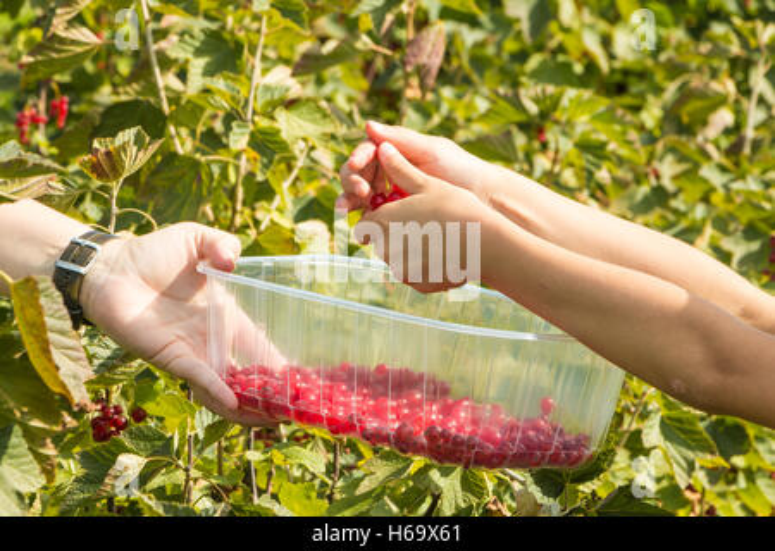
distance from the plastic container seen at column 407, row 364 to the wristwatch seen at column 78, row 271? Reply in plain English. Straight-line distance, the plastic container seen at column 407, row 364 to the wristwatch seen at column 78, row 271: 7.1 inches.
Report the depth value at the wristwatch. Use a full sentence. The camera sees the wristwatch at a depth of 30.6 inches.
